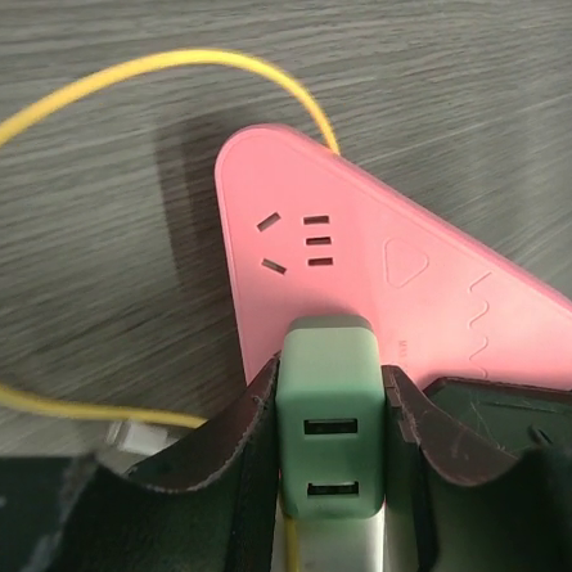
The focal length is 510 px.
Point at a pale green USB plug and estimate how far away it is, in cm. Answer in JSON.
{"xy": [329, 378], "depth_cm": 12.0}
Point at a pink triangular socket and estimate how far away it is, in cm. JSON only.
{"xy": [453, 309], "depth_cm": 15.4}
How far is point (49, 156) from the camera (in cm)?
13.4
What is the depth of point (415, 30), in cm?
21.6
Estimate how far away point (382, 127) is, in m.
0.215
